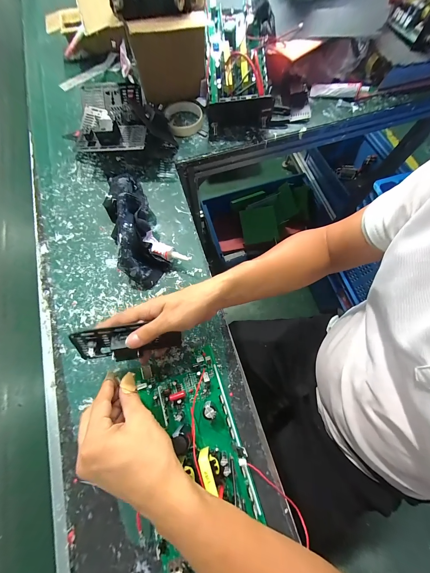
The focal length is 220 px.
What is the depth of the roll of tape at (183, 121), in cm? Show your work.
Opposite edges: (164, 115), (203, 115)
True size ≈ 8.5 cm
Apparent size = 203 - 164 = 39 px
Depth = focal length * true size / apparent size = 220 * 8.5 / 39 = 47.9 cm
